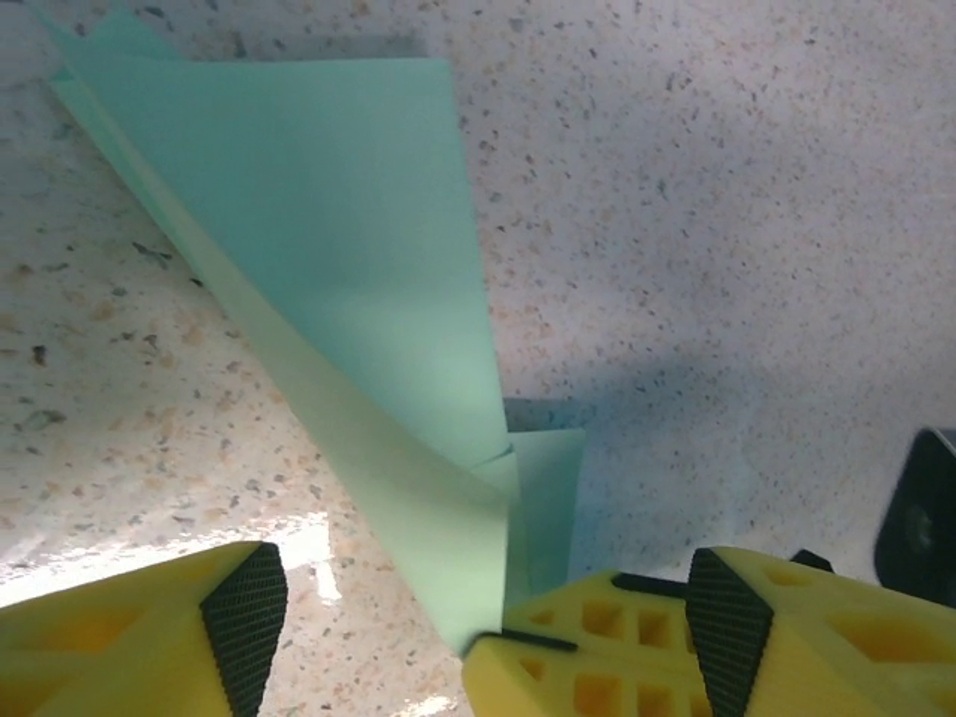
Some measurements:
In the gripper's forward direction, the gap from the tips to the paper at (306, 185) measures 6 centimetres.
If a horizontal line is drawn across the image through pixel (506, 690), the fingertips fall above it.
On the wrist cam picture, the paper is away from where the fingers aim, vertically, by 5 centimetres up.
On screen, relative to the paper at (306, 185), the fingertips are lower.
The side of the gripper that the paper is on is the left.
